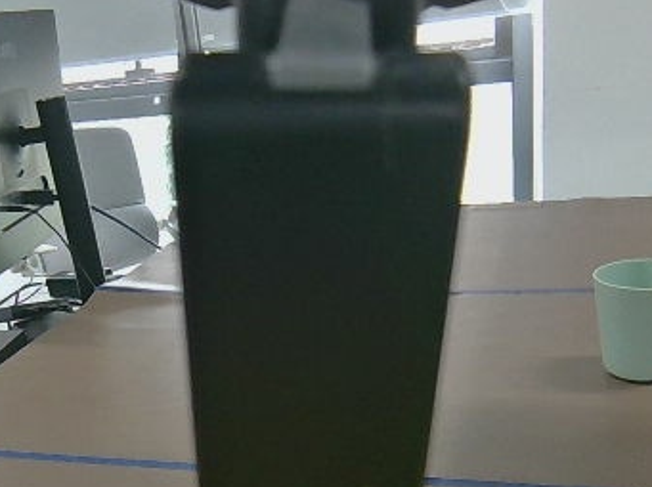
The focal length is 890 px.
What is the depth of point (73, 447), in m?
0.729
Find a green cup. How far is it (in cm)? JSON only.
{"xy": [645, 295], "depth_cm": 68.5}
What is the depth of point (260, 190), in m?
0.111
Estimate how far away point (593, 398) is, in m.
0.703
